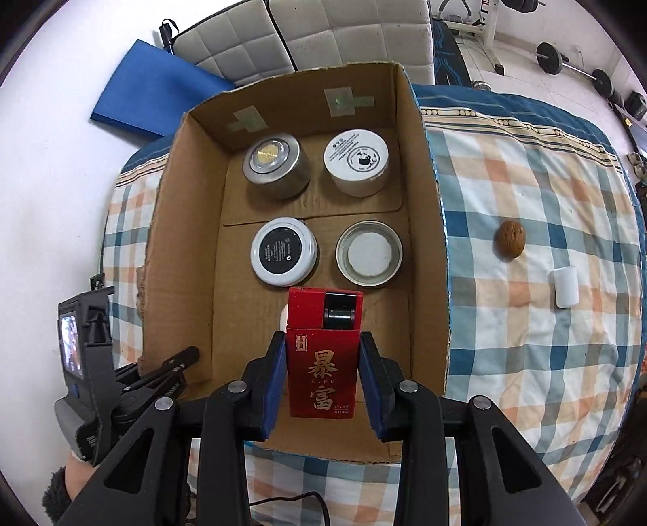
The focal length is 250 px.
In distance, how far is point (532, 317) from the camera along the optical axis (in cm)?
19.9

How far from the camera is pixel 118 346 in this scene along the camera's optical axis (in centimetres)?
36.9

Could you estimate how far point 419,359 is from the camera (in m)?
0.203

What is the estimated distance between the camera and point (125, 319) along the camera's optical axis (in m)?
0.368

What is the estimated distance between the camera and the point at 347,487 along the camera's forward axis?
0.221 m

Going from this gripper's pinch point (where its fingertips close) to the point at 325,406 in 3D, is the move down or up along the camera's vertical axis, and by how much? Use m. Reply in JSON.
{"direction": "down", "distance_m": 0.031}

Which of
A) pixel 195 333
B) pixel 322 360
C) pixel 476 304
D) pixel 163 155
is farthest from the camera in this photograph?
pixel 163 155

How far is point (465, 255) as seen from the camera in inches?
9.09

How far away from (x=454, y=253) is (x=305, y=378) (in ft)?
0.672

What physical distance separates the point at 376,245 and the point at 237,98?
0.756ft

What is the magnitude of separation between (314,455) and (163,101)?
86.6 cm

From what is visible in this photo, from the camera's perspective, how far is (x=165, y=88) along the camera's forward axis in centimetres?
48.4

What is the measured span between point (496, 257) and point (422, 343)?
0.431 feet

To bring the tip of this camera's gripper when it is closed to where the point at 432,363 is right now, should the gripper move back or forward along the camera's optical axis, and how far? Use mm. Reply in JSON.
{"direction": "forward", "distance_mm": 29}

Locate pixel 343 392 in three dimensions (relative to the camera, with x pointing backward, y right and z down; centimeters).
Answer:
(-11.4, 1.1, 5.8)

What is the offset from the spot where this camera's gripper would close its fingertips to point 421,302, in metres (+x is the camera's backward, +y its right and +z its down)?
(-0.077, 0.087, -0.012)

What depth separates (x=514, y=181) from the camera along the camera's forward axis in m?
0.219

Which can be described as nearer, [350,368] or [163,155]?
[350,368]

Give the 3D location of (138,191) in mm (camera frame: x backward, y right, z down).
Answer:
(-392, -371, -170)

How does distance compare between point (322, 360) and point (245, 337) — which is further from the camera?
point (245, 337)

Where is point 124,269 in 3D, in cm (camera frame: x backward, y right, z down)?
(-38.1, -38.6, -1.0)

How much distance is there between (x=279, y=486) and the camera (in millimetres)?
243

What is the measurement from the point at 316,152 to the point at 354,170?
0.087m

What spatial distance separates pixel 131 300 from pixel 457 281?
51.0 cm

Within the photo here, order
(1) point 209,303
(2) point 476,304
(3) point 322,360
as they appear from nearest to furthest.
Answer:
(3) point 322,360
(2) point 476,304
(1) point 209,303

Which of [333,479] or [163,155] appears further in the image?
[163,155]

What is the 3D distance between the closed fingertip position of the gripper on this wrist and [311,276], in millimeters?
149
